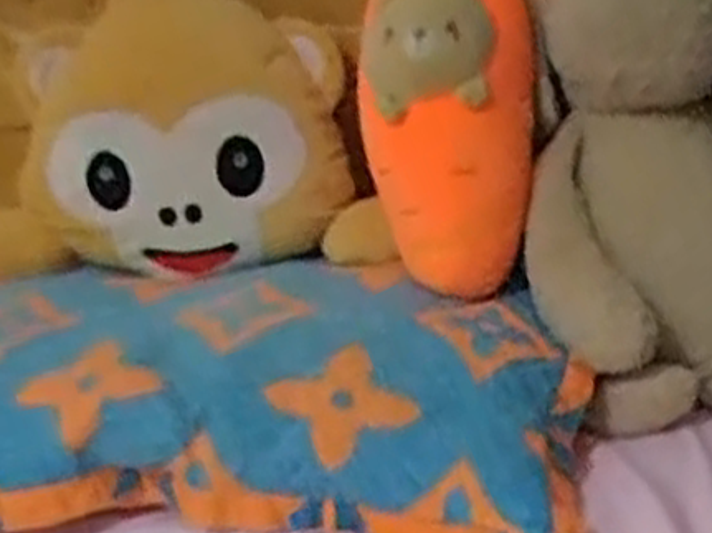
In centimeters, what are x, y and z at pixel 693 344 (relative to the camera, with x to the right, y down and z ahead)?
(29.1, 6.7, 102.5)

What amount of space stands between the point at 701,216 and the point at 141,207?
1.675 feet

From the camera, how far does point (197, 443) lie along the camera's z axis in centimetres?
93.8

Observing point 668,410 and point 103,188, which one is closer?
point 668,410

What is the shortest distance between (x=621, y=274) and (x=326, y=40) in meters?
0.422

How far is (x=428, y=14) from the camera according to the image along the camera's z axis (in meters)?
1.106

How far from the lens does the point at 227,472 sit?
3.085 feet

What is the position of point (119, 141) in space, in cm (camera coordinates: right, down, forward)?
(-21.1, -11.3, 112.3)

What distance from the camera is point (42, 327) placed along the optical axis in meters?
1.091

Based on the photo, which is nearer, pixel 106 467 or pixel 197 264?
pixel 106 467

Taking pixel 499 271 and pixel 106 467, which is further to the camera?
pixel 499 271

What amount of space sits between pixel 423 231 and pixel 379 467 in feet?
0.734

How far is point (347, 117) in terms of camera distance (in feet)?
3.987

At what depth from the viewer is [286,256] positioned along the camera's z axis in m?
1.174

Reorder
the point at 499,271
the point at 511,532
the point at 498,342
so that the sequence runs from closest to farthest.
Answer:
the point at 511,532
the point at 498,342
the point at 499,271

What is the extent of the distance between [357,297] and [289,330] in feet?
0.239

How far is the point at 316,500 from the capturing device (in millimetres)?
942

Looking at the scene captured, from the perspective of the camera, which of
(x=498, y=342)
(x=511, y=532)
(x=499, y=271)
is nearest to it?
(x=511, y=532)

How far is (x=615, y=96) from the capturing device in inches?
41.31

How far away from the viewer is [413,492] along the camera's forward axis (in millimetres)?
931

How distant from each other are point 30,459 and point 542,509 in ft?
1.299

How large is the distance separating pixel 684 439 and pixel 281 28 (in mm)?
538

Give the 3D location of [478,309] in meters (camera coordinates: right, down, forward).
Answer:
(0.105, 0.037, 1.033)
